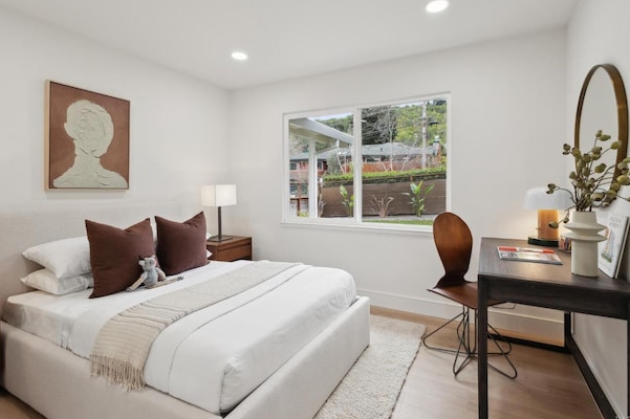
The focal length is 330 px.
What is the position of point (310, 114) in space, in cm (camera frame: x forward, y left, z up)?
(389, 5, 110)

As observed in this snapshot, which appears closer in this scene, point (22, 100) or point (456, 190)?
point (22, 100)

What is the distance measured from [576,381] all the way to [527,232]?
1157mm

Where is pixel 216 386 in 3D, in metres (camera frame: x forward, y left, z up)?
(1.32, 0.39, -0.70)

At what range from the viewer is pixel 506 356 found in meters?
2.49

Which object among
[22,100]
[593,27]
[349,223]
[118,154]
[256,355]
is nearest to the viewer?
[256,355]

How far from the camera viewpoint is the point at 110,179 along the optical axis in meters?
3.01

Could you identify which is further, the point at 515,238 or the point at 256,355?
the point at 515,238

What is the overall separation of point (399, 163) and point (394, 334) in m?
1.71

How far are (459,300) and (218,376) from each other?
5.61ft

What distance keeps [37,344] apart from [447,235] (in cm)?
283

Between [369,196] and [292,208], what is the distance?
98cm

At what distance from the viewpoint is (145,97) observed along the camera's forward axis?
334cm

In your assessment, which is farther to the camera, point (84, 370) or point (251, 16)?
point (251, 16)

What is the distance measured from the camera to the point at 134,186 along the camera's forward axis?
3.25 m

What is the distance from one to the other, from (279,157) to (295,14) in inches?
69.8

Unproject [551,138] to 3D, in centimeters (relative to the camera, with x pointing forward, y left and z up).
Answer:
(276, -197, 59)

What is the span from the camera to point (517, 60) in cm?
286

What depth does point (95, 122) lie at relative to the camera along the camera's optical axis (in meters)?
2.88

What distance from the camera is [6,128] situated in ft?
7.84

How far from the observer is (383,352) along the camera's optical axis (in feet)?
8.30

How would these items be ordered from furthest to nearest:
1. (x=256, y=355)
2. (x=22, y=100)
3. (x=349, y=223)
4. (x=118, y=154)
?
(x=349, y=223), (x=118, y=154), (x=22, y=100), (x=256, y=355)

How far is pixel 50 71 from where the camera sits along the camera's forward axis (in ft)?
8.59
